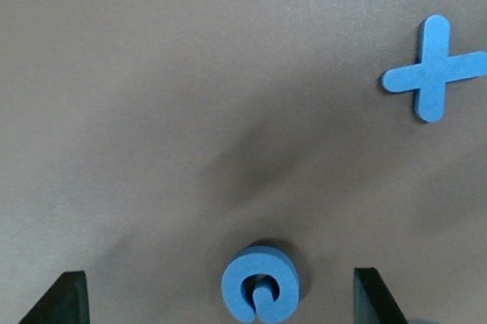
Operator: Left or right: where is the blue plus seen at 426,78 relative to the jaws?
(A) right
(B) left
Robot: A
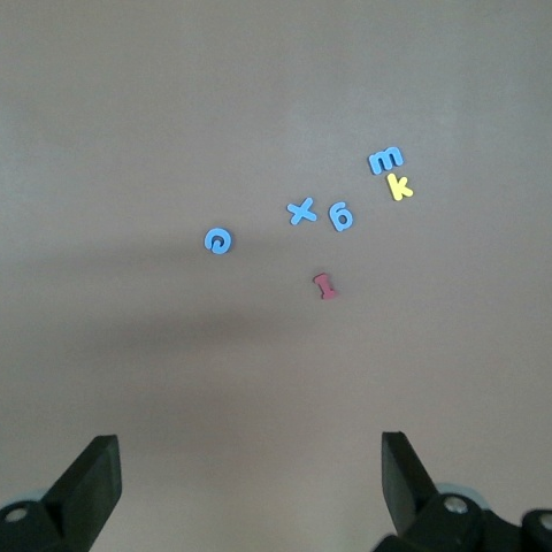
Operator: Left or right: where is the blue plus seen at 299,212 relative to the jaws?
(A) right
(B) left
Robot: A
